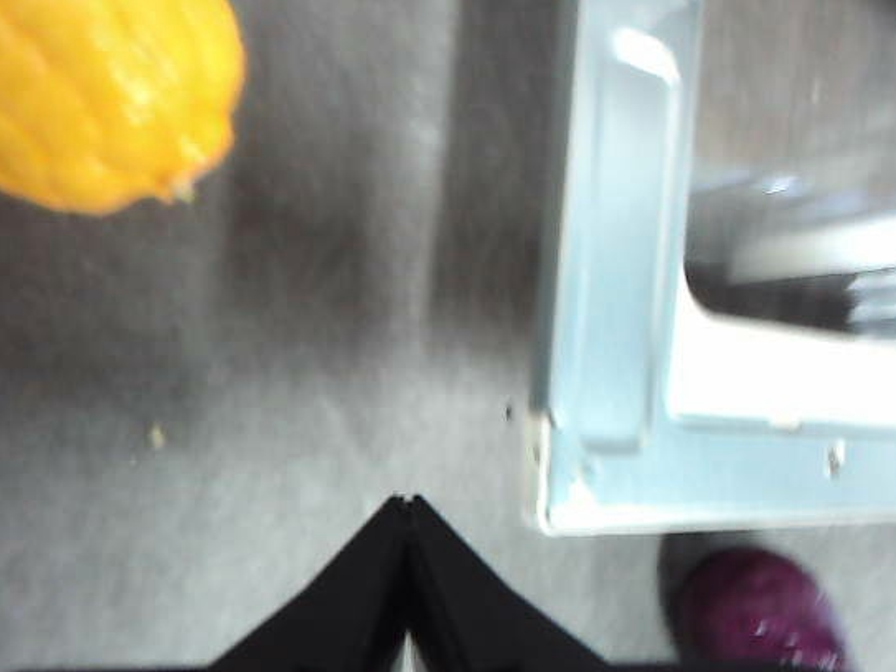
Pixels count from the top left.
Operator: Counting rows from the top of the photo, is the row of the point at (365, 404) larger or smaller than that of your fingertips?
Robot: Smaller.
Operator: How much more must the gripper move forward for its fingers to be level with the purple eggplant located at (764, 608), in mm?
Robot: 56 millimetres.
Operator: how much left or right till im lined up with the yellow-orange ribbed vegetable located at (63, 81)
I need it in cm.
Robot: Left 4.7 centimetres.
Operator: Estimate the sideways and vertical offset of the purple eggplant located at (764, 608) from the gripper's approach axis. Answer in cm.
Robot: Right 9.2 centimetres, then down 5.5 centimetres.
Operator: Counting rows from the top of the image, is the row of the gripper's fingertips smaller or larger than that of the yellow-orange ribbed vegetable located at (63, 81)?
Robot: Larger.
